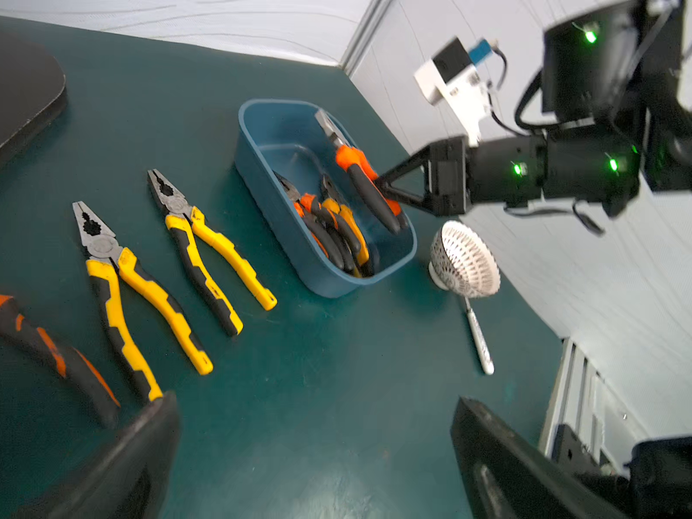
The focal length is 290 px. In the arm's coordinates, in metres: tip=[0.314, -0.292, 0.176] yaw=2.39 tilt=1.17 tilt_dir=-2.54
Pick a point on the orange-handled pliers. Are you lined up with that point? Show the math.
Orange-handled pliers: pixel (348, 159)
Spot straight below the gripper: (213, 455)
Gap right in the picture ≈ 0.067 m
Gap up in the picture ≈ 0.238 m
Picture right, in the arm's axes = (cos(yaw), sin(yaw)) = (cos(2.39), sin(2.39)) = (-0.731, 0.683)
Picture up, in the arm's axes = (-sin(yaw), cos(yaw)) = (-0.683, -0.731)
Move = gap right × picture right + gap up × picture up = 0.067 × (-0.731, 0.683) + 0.238 × (-0.683, -0.731) = (-0.212, -0.128) m
Target = tip + move = (0.314, -0.292) + (-0.212, -0.128) = (0.102, -0.420) m
Length of the move = √((-0.212)² + (-0.128)²) = 0.248 m
Lined up (within 0.02 m)? 0.248 ≥ 0.02, so no
